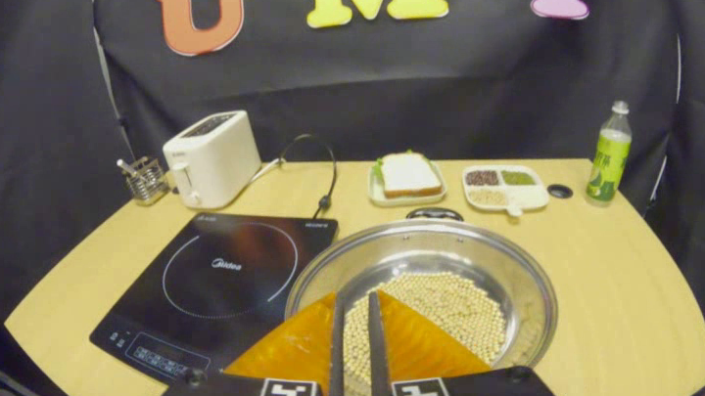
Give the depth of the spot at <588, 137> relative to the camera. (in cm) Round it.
71
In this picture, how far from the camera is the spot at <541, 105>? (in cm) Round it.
70
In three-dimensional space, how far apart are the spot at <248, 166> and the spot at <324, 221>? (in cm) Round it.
33
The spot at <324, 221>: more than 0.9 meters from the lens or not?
No
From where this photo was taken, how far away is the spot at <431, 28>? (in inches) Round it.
26
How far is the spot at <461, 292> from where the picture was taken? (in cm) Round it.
36
